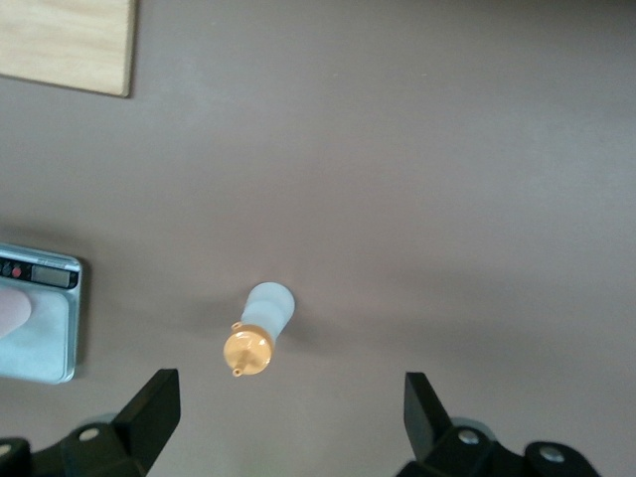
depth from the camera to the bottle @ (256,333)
roughly 42.5 cm

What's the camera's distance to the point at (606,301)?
roughly 56.5 cm

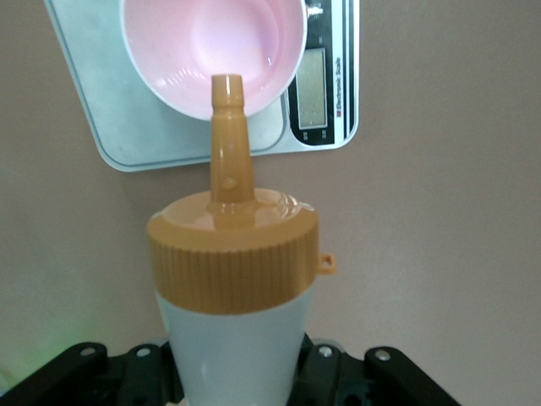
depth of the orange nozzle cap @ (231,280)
roughly 8.2 cm

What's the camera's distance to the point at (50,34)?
roughly 24.6 cm

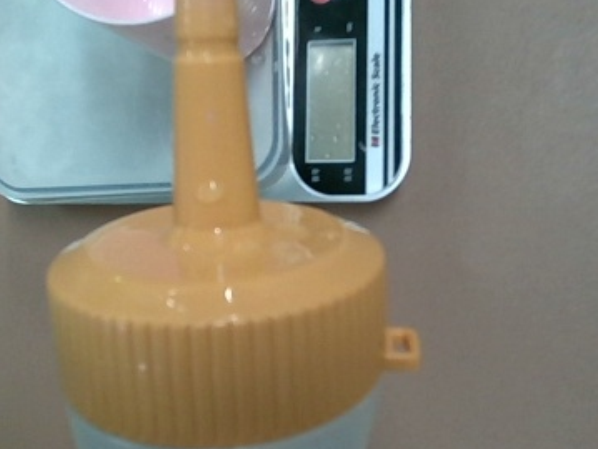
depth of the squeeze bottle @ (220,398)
roughly 7.9 cm

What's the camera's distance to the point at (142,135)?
roughly 28.4 cm

